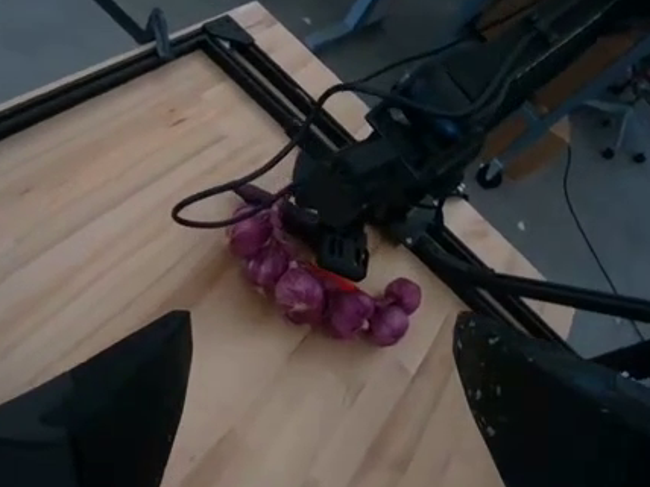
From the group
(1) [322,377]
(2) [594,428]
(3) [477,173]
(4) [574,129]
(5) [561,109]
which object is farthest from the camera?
(4) [574,129]

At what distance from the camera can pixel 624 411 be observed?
0.067m

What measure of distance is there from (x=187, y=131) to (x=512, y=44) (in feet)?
1.295

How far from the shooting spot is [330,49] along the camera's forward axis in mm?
2371

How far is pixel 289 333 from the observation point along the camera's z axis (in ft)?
1.867

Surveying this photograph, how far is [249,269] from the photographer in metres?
0.545

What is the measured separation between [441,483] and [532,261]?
208.5 centimetres

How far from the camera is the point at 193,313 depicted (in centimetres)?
52.0

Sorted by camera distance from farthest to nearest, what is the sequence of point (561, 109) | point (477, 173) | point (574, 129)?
point (574, 129)
point (477, 173)
point (561, 109)

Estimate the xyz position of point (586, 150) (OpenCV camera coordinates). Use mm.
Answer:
(1702, -604, 3356)

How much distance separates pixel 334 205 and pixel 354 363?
0.223 metres

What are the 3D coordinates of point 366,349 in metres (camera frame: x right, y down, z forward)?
(0.050, 0.132, 0.614)

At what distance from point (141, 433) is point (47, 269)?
0.458m

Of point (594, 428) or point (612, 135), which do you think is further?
point (612, 135)

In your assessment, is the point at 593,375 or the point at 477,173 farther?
the point at 477,173

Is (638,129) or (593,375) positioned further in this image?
(638,129)

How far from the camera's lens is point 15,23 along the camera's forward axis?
1557mm

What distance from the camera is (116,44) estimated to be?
5.715ft

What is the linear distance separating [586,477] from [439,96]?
1.311ft

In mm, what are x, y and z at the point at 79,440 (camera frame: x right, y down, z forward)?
(-29, 23, 55)

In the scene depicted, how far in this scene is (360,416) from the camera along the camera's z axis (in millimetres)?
565

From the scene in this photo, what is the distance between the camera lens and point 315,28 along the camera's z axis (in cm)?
245.2

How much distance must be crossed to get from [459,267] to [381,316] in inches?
8.44
